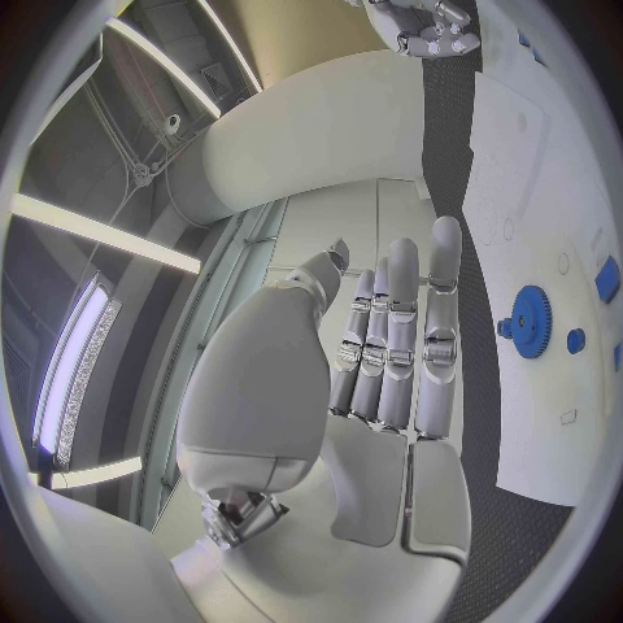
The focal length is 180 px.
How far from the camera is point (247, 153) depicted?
1.125 meters

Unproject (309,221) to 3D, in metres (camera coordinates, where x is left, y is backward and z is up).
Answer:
(0.042, -1.728, 0.760)

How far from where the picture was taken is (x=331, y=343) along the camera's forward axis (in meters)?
1.048

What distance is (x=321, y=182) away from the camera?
130.5 centimetres

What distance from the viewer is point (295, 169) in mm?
1227

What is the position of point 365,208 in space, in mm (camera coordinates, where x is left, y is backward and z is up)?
(-516, -1573, 827)

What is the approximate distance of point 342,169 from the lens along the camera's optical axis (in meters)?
1.193

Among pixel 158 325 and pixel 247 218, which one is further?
pixel 247 218

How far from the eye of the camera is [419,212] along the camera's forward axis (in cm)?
137.7

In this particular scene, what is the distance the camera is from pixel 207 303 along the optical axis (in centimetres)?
164.0

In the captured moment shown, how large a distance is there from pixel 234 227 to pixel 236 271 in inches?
18.00

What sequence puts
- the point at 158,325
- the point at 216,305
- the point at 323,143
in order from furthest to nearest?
the point at 216,305 → the point at 158,325 → the point at 323,143

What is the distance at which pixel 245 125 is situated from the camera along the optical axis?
970mm

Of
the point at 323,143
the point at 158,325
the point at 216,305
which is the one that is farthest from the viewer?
the point at 216,305

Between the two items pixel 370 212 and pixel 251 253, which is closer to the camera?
pixel 370 212

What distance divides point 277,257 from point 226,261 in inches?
28.18

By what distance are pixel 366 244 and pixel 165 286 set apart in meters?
1.953

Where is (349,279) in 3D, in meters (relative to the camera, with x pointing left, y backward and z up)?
(-0.252, -1.186, 0.180)

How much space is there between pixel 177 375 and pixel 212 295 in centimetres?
76.8

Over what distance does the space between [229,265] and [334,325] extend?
1.492 m

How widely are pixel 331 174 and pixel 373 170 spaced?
33.5 cm

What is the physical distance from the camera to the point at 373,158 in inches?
42.43

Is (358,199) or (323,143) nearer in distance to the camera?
(323,143)
